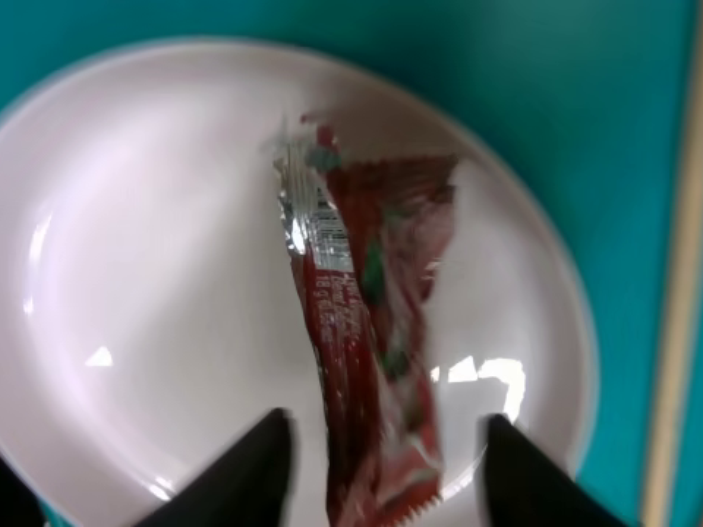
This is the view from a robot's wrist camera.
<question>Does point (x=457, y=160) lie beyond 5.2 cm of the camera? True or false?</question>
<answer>True.</answer>
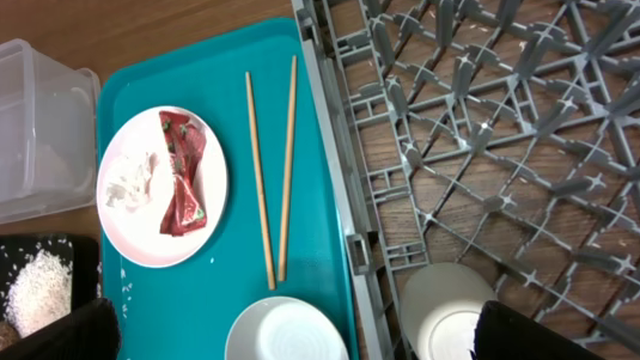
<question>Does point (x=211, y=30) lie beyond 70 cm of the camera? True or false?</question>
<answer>False.</answer>
